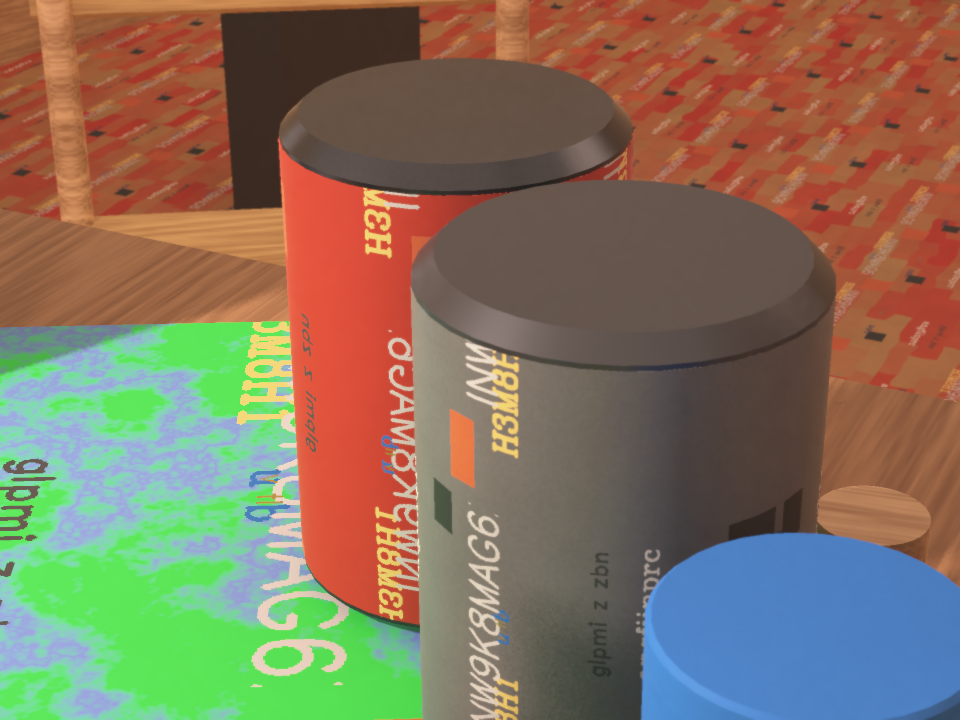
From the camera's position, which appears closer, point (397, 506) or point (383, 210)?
point (383, 210)

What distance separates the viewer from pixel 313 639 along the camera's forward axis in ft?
1.389

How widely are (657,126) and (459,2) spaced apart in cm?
163.3

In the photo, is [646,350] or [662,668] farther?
[646,350]

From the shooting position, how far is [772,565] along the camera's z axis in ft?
0.945

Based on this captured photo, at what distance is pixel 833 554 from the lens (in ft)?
0.954

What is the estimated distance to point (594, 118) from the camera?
0.397m

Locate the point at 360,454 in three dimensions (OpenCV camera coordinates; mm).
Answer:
(-25, 20, 406)

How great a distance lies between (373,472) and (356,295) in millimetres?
40

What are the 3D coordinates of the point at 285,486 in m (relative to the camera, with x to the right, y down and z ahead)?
(-0.048, 0.031, 0.482)

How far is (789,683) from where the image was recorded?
26.2cm

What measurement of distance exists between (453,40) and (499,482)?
3.399 meters

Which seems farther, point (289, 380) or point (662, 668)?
point (289, 380)

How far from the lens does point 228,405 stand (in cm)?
52.1

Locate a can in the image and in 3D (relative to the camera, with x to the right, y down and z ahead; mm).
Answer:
(600, 427), at (19, 11, 311)

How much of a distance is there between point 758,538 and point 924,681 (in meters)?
0.041

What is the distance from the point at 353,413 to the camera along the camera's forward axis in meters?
0.403

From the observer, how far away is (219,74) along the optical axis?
11.466ft
